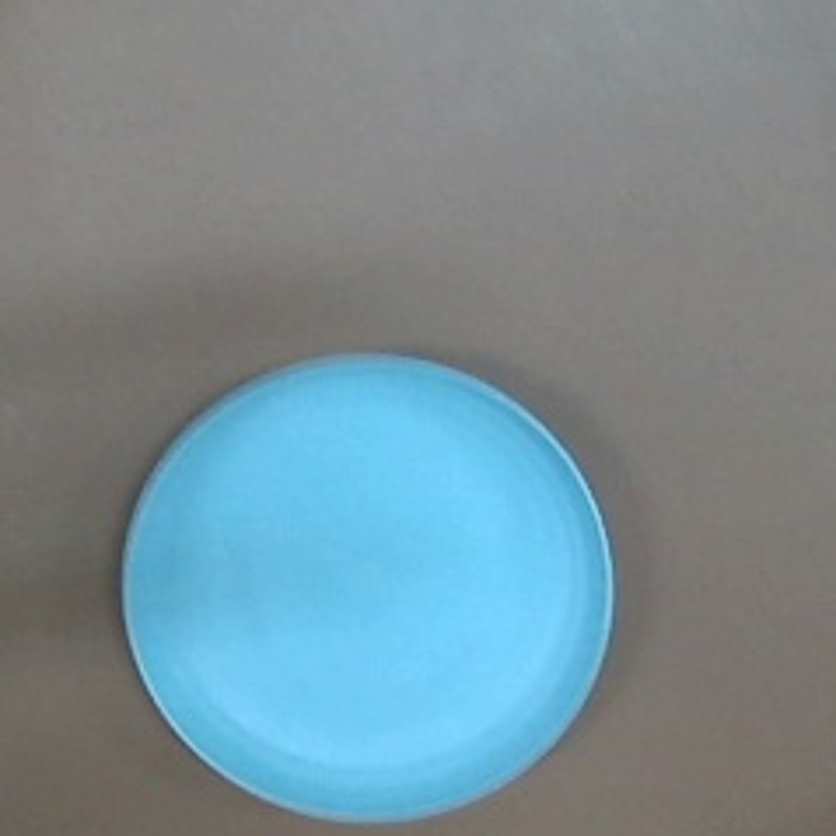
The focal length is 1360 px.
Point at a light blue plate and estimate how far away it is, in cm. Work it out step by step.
Position in the image: (369, 561)
Edges: (127, 589), (610, 589)
Size in the image = 610 − 127 = 483 px
Real size ≈ 20.2 cm
Depth = focal length × real size / size in the image = 1360 × 20.2 / 483 = 56.9 cm
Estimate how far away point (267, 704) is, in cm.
58.8
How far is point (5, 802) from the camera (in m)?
0.605
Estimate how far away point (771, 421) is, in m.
0.562
